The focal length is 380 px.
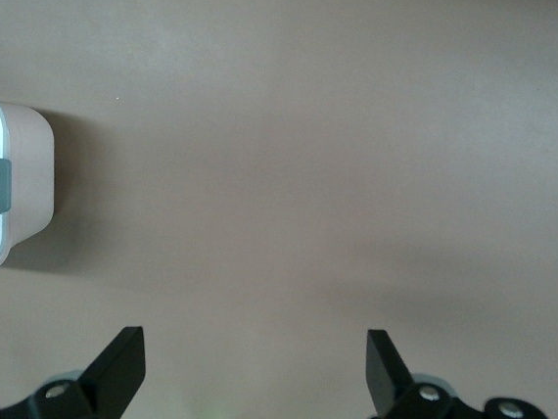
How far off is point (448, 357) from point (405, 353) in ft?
0.238

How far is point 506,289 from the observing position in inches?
23.75

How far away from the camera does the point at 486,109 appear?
0.549 meters

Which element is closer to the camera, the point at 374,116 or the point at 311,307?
the point at 374,116

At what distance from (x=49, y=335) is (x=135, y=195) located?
29.7cm

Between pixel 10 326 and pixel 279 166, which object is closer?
pixel 279 166

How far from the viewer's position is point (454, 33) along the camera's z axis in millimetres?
530

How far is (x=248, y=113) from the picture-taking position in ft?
1.852

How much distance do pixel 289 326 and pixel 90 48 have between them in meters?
0.529

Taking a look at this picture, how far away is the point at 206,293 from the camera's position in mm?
625

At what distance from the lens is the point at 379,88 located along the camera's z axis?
54.9 centimetres

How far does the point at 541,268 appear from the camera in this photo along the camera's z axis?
59.4 centimetres

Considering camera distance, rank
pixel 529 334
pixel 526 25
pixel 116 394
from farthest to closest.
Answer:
pixel 529 334, pixel 526 25, pixel 116 394

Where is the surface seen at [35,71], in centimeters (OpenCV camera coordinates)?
(-36.5, -20.7, 56.4)

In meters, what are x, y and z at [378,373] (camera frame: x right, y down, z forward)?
(0.035, 0.057, 0.132)

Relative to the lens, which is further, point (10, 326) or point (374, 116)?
point (10, 326)

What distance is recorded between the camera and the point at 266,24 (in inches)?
21.19

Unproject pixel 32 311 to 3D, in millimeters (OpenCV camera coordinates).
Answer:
(-417, 173, 646)

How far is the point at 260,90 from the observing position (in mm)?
557

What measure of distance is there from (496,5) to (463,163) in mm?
226

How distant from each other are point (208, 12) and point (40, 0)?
0.245 meters

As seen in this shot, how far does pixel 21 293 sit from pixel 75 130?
0.965 feet

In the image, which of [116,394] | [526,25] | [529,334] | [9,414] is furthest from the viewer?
[529,334]
